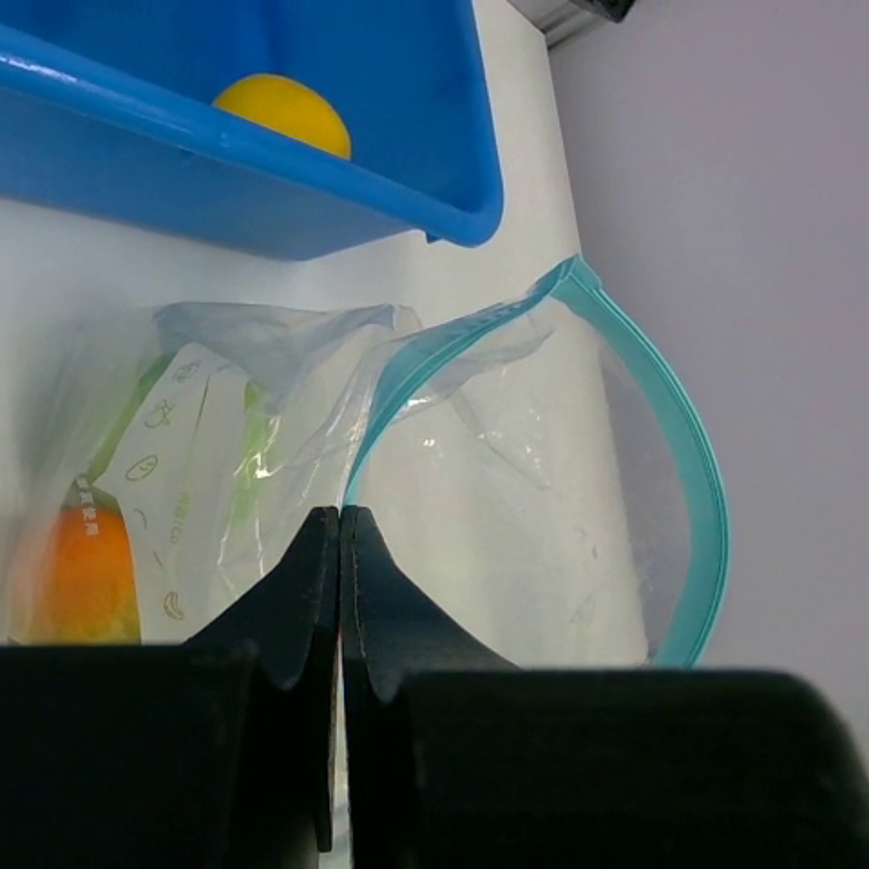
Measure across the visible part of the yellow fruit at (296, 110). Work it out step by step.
Actual span ≈ 6.2 cm
Edge pixels: (232, 85), (347, 131)
Apparent span = √((347 - 232)² + (131 - 85)²) = 124 px
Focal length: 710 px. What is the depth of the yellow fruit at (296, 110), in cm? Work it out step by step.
Distance from the camera = focal length · actual span / apparent span = 710 · 6.2 / 124 = 35.5 cm
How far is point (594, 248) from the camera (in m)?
0.794
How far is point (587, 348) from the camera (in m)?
0.745
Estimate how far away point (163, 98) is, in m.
0.226
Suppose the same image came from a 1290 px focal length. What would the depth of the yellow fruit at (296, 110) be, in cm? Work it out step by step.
Distance from the camera = focal length · actual span / apparent span = 1290 · 6.2 / 124 = 64.5 cm
